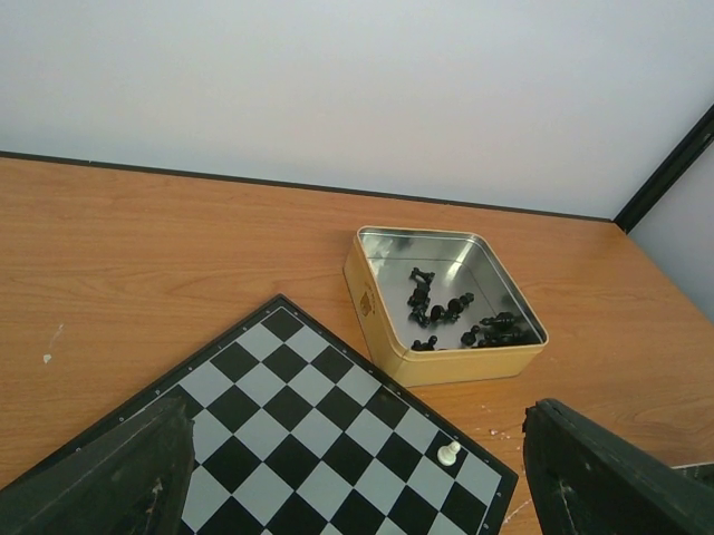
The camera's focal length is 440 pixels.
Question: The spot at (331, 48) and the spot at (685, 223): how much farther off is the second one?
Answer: 9.8 inches

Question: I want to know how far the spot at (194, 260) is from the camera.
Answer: 18.8 inches

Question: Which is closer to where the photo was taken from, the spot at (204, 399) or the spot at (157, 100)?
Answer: The spot at (204, 399)

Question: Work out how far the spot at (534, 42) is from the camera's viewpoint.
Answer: 23.3 inches

